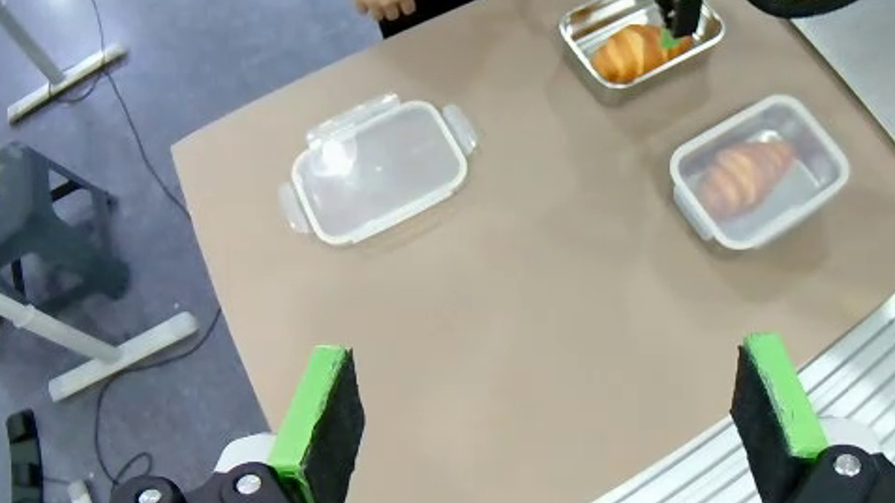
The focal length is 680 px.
For the slowest grab of the croissant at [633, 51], should the gripper parked at the right or left edge of the picture be used? left
Does a rightward nudge carry the croissant away from the centre or toward the centre of the image? away from the centre
